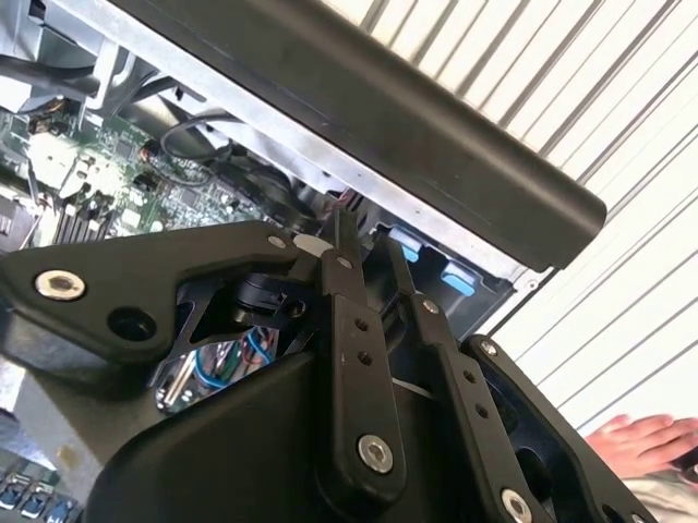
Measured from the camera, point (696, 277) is 355 mm away.
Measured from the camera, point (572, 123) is 307 mm away.
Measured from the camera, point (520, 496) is 71 mm away.
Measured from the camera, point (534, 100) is 301 mm away.
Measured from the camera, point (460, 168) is 166 mm away.
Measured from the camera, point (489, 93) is 299 mm away.
